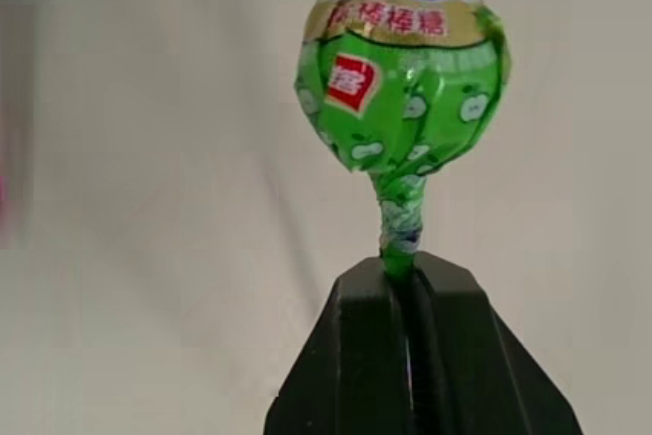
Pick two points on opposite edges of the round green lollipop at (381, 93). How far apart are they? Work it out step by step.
Physical size ≈ 2.8 cm
Edge pixels: (302, 47), (472, 147)
Size in the image = √((472 − 302)² + (147 − 47)²) = 197 px
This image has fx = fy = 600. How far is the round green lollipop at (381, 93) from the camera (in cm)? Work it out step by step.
Distance from the camera = focal length × physical size ÷ size in the image = 600 × 2.8 ÷ 197 = 8.5 cm
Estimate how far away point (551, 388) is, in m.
0.068
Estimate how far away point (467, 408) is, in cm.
6.4
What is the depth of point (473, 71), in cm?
8.2
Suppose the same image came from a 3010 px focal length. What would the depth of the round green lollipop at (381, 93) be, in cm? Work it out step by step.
Distance from the camera = focal length × physical size ÷ size in the image = 3010 × 2.8 ÷ 197 = 42.8 cm
